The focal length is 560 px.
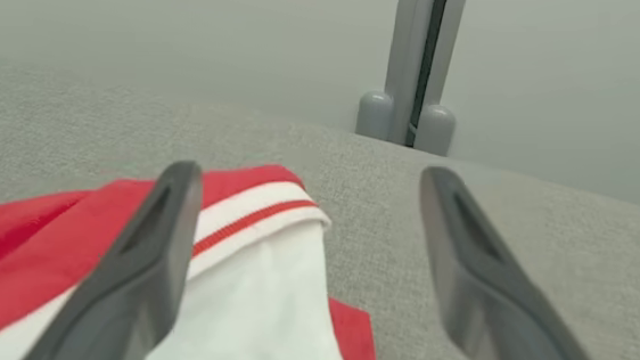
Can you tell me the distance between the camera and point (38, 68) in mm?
395

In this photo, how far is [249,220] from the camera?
14.1cm

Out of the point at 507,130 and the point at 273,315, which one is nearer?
the point at 273,315

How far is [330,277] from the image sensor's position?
24.1 centimetres

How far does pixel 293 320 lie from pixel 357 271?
0.110m

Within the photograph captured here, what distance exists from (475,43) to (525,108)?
0.087m

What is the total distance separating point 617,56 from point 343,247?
393mm

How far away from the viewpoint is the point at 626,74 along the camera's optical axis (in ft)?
1.686

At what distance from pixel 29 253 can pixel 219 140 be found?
188 mm

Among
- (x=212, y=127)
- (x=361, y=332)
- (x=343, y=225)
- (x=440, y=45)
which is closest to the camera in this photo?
(x=361, y=332)

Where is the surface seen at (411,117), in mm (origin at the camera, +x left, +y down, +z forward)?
(-103, -72, 632)

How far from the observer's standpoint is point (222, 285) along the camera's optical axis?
13.6 cm

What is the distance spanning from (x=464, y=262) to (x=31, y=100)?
13.27 inches

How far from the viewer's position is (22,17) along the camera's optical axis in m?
0.722

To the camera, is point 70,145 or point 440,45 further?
point 440,45

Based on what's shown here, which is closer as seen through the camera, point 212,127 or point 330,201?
point 330,201

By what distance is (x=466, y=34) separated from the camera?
1.788ft

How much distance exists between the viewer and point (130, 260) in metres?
0.082

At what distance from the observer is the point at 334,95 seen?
2.074ft

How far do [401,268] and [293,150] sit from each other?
106 mm

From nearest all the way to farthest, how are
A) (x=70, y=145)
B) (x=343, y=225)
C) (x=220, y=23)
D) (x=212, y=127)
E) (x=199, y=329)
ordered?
(x=199, y=329), (x=343, y=225), (x=70, y=145), (x=212, y=127), (x=220, y=23)

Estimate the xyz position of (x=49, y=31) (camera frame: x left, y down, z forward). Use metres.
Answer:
(0.360, -0.198, 0.719)

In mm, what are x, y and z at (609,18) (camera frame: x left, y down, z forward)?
(-260, -145, 491)
